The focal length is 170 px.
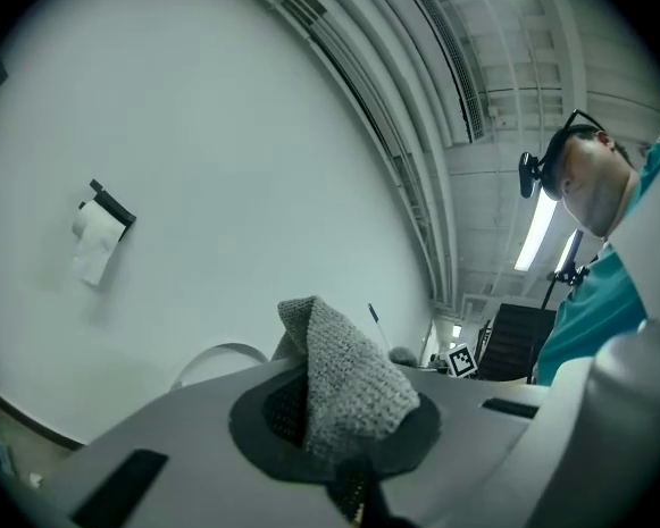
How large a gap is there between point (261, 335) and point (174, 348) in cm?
37.6

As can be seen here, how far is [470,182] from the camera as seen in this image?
1403 millimetres

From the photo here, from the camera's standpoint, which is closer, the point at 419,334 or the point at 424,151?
the point at 424,151

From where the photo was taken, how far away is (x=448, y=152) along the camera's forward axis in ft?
4.268

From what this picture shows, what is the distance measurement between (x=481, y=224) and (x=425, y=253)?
2.636 feet

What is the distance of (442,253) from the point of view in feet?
6.570

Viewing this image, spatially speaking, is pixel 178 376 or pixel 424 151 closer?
pixel 178 376

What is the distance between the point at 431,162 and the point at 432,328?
152.15 inches

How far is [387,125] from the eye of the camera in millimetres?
1148

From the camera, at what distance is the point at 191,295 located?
1.685 feet

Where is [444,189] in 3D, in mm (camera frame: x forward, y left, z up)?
(1298, -1010, 669)

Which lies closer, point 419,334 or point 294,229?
point 294,229

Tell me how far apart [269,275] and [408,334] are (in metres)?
2.344

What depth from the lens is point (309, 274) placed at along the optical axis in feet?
3.024

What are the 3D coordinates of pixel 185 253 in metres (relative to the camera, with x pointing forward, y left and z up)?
(0.495, 0.506, 0.041)

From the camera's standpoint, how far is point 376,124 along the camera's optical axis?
1180 millimetres

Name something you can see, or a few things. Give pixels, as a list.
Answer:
- grey knitted cloth (344, 384)

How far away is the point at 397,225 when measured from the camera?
5.606 feet
